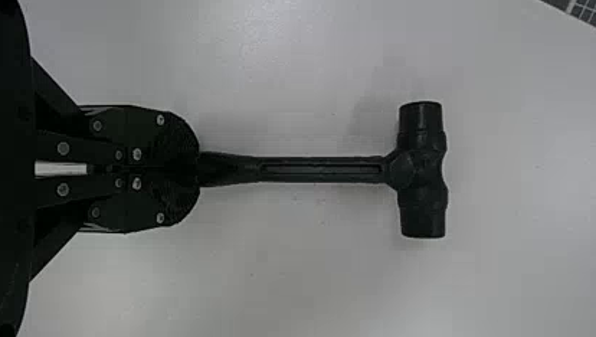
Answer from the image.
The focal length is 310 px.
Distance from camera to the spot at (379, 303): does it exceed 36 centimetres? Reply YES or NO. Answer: NO.
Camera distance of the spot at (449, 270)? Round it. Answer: Close to 8 inches.
